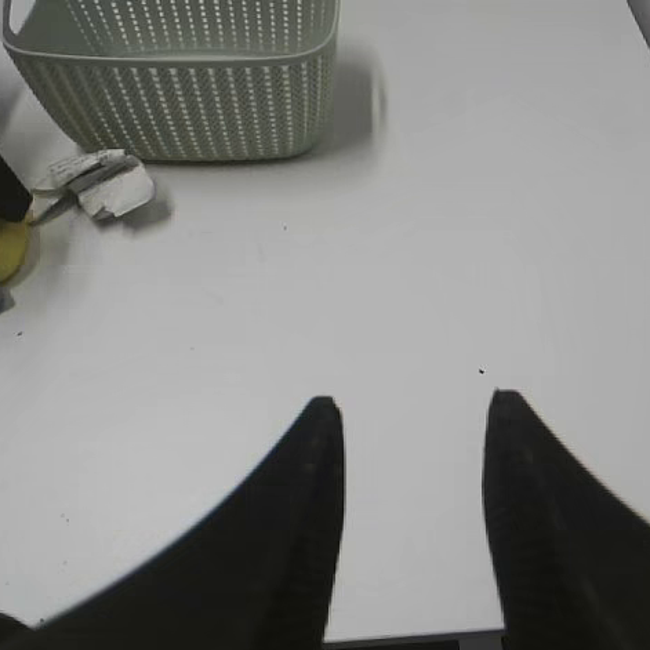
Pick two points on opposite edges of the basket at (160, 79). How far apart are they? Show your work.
Real span ≈ 18.7 cm
Edge pixels: (26, 80), (331, 80)
Apparent span = 331 − 26 = 305 px
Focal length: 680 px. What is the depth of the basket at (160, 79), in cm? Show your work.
Depth = focal length × real span ÷ apparent span = 680 × 18.7 ÷ 305 = 41.7 cm
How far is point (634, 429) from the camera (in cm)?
37.9
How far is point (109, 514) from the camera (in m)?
0.338
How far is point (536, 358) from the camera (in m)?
0.403
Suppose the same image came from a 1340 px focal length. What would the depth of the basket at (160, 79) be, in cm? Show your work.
Depth = focal length × real span ÷ apparent span = 1340 × 18.7 ÷ 305 = 82.2 cm
